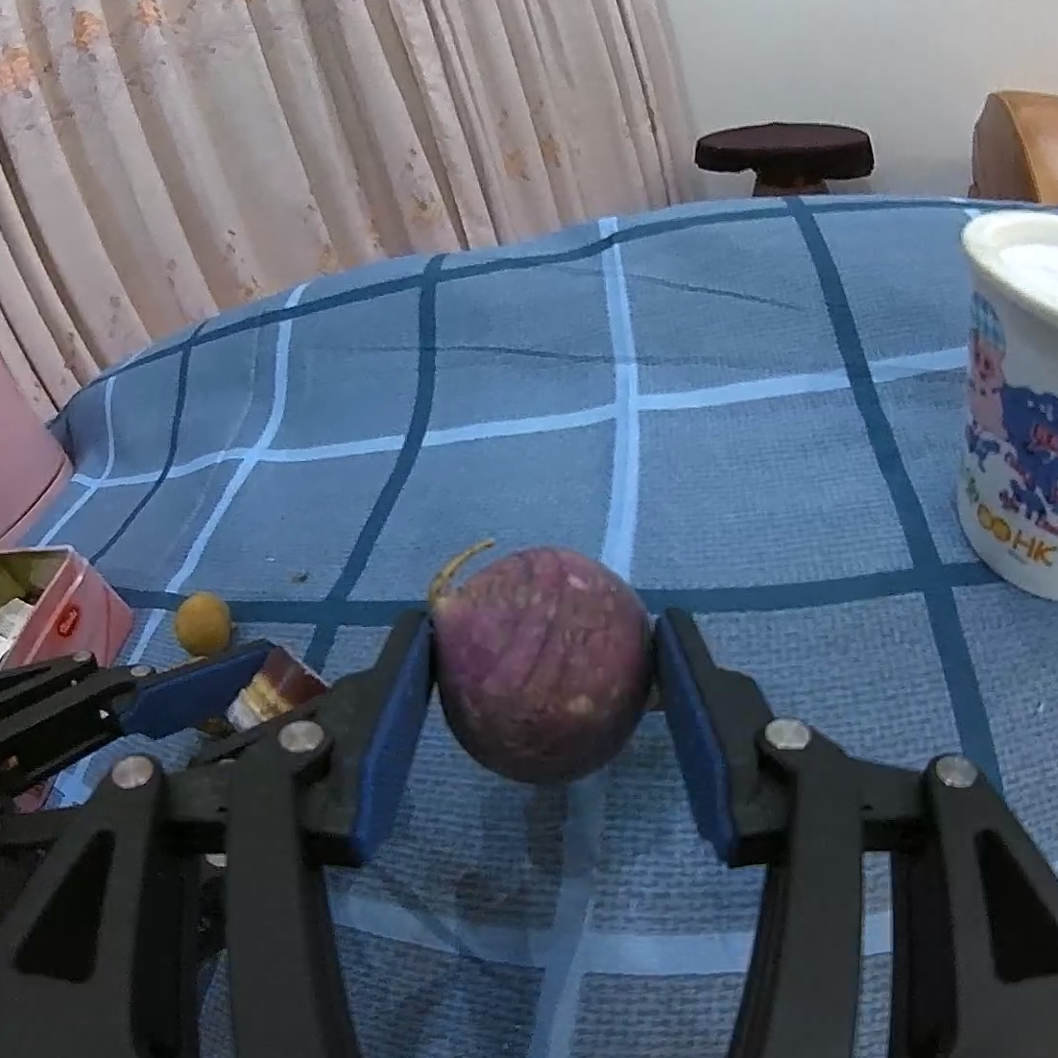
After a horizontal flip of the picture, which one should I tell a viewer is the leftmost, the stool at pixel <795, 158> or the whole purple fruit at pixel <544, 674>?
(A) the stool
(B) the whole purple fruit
A
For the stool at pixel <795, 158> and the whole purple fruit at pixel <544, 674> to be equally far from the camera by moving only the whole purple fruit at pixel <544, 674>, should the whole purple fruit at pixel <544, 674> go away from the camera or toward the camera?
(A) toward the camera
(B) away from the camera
B
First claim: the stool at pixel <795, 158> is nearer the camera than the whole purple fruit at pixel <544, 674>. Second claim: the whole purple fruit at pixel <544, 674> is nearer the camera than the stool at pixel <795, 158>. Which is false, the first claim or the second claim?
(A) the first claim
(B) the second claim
A
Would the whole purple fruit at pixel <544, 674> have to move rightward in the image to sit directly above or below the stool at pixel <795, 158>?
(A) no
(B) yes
B
